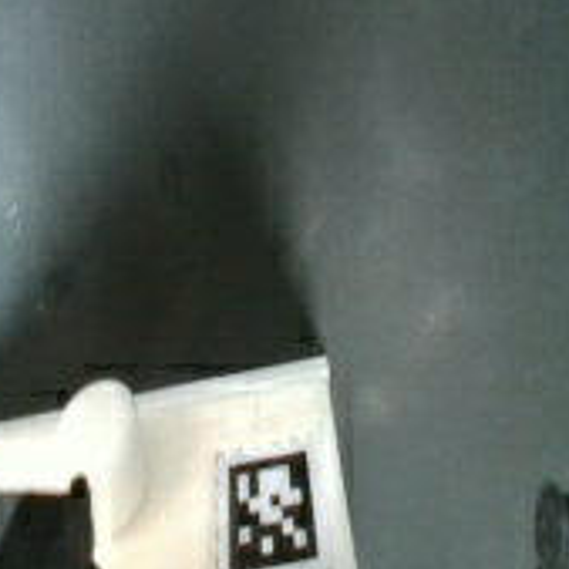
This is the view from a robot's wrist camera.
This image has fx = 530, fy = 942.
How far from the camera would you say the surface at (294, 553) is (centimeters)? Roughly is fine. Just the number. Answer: 12
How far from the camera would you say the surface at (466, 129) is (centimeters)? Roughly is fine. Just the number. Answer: 14
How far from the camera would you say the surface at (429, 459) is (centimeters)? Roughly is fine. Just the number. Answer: 17
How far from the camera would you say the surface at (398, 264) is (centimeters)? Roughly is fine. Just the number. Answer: 15
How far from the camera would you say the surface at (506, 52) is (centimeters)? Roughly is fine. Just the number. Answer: 13
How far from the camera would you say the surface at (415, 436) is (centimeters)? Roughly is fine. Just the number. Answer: 16
